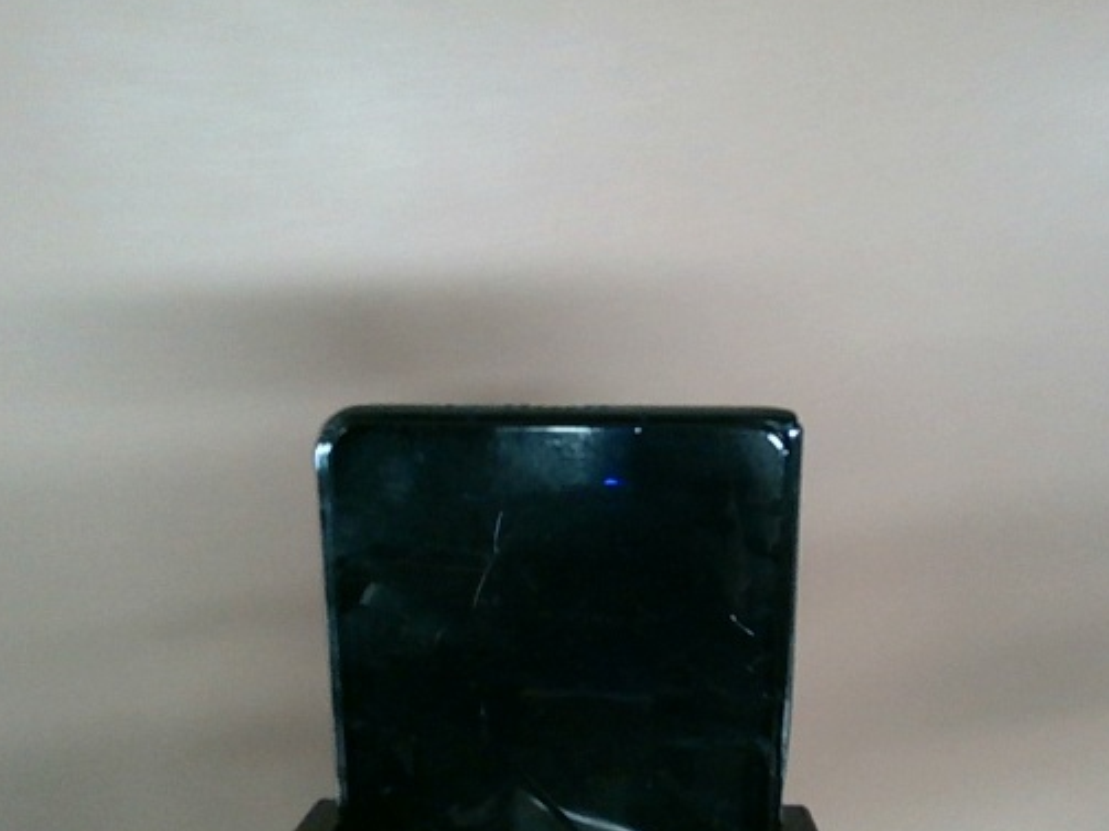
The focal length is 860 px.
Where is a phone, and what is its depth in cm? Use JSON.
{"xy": [561, 585], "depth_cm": 13.0}
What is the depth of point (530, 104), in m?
0.249
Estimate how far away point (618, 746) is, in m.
0.135
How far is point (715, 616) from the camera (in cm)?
13.1
